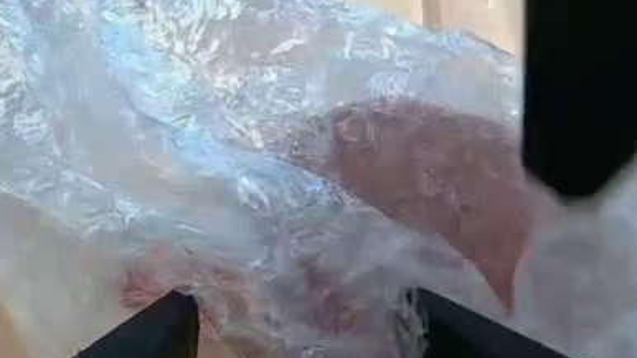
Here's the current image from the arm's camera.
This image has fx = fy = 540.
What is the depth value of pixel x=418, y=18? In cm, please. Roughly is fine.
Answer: Somewhere near 28 cm.
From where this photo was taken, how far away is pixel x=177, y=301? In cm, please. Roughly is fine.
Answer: Approximately 9 cm.
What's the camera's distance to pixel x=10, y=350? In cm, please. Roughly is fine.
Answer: Maybe 15 cm.
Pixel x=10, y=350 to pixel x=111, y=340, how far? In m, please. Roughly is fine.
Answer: Looks like 0.10 m.
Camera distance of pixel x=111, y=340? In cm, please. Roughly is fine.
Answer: About 7 cm.
